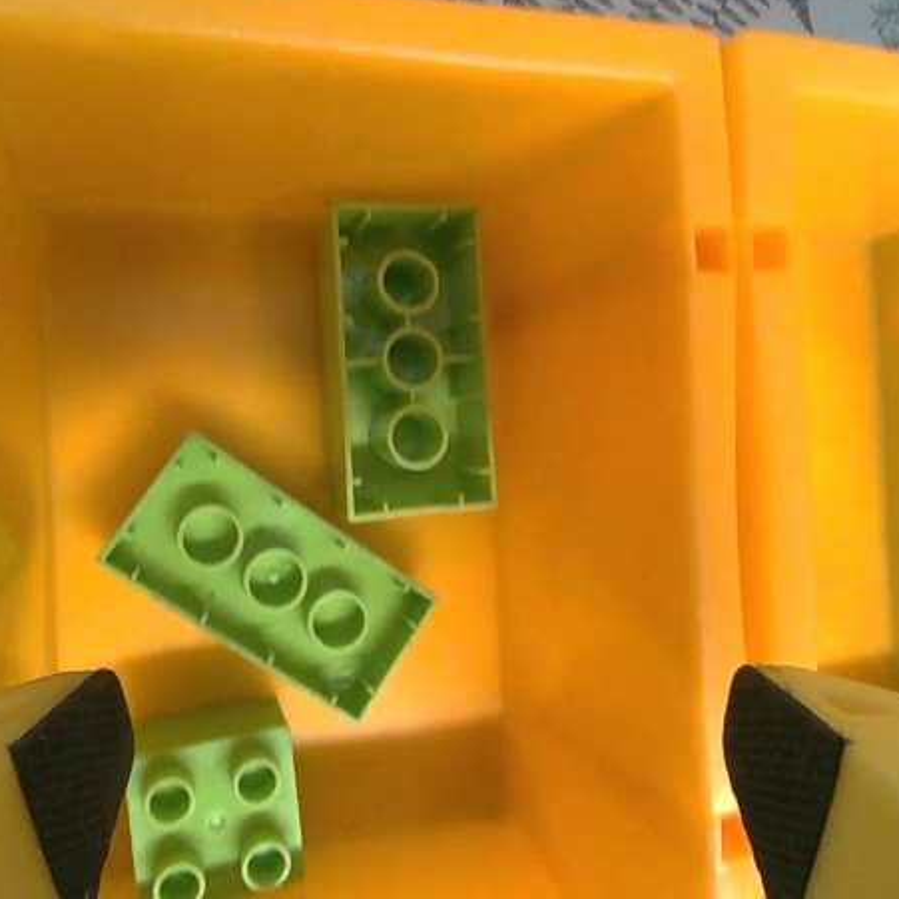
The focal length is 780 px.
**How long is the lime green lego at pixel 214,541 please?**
5.8 centimetres.

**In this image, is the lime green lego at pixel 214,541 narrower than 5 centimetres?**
Yes.

